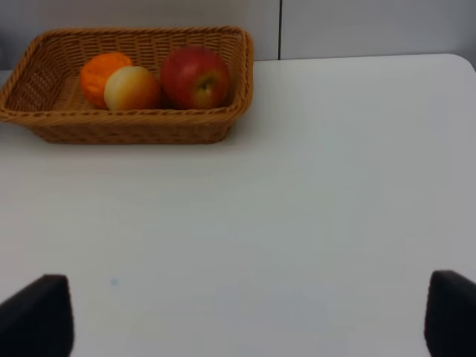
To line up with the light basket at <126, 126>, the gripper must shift left.
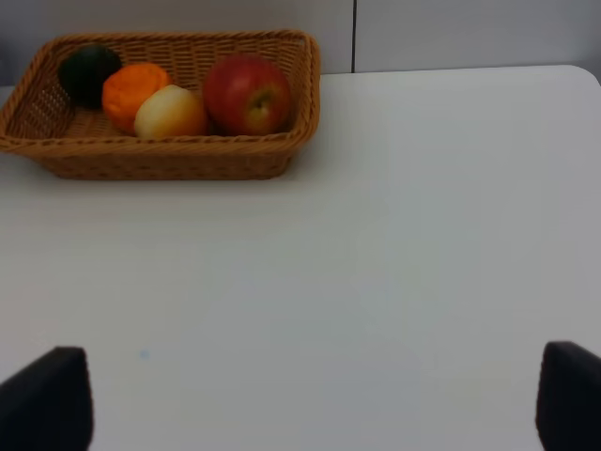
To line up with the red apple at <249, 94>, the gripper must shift left.
